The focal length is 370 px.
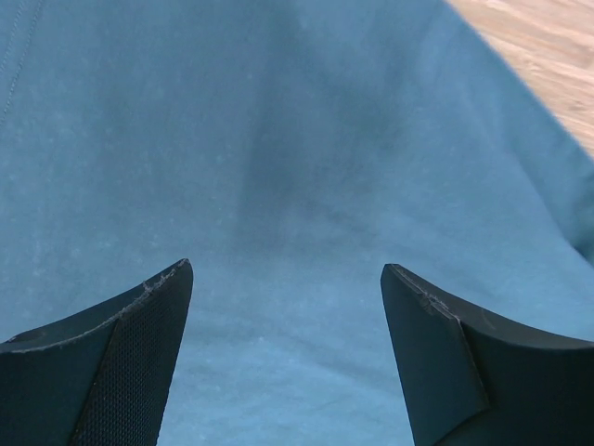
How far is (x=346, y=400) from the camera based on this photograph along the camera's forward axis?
23.9 cm

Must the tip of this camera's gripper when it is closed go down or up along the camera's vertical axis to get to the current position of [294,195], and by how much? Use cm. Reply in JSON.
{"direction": "up", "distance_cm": 3.4}

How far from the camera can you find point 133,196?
190mm

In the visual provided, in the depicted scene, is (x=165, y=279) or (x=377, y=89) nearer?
(x=165, y=279)

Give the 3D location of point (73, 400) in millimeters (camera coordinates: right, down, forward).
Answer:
(-42, 33, 68)

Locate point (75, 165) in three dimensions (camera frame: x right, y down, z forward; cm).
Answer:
(-11.2, -3.0, 18.3)

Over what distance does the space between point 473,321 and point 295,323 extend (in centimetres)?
14.6

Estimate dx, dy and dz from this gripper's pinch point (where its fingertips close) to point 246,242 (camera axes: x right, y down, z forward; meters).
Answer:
(-0.025, -0.008, 0.054)

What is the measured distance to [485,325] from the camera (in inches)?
3.24

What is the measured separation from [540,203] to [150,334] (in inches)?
8.89

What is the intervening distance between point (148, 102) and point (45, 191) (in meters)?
0.070

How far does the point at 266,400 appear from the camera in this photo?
0.761ft

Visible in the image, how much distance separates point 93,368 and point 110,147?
0.138 metres

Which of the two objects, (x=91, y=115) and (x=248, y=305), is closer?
(x=91, y=115)

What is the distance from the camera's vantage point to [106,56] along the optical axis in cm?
17.2

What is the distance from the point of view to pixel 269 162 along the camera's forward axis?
0.635ft

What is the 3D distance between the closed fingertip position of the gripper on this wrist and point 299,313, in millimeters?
78

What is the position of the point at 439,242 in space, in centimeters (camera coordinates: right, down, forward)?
(8.5, 1.1, 21.8)

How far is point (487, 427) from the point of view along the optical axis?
0.245ft

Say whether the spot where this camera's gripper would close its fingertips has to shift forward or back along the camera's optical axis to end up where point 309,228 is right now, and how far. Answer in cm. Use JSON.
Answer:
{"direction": "forward", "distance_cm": 5.6}

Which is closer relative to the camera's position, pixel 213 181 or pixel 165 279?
pixel 165 279

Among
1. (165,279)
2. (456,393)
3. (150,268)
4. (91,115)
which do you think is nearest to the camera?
(456,393)

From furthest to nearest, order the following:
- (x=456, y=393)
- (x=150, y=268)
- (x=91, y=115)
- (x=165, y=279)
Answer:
(x=150, y=268) > (x=91, y=115) > (x=165, y=279) > (x=456, y=393)

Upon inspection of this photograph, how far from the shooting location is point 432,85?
0.634ft

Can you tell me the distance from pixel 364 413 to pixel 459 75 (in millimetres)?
217

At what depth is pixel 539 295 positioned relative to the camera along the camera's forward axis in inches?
9.29

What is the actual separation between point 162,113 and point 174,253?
7.4 cm
